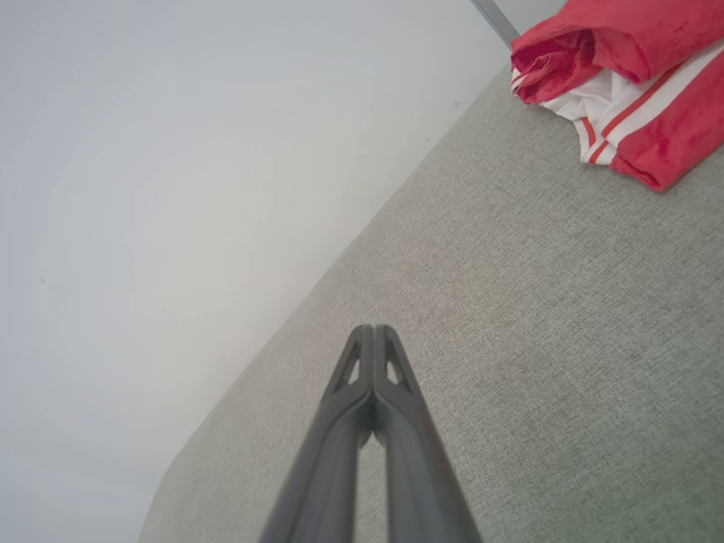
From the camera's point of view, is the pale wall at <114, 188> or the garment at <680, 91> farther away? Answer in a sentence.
Looking at the garment at <680, 91> and the pale wall at <114, 188>, the one further back is the pale wall.
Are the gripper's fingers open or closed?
The gripper's fingers are closed, with their tips together.
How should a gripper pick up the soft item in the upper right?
Pinch a fold of the fabric and lift gently.
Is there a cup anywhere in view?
No, there is no cup.
